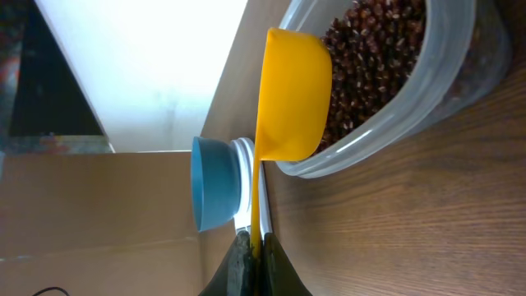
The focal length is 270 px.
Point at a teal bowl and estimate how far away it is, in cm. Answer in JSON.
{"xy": [216, 177], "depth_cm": 40.9}
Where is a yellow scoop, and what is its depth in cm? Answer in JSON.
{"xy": [297, 72], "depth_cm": 12.0}
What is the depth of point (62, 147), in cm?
113.3
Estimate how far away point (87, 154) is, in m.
1.169
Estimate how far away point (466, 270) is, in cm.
15.2
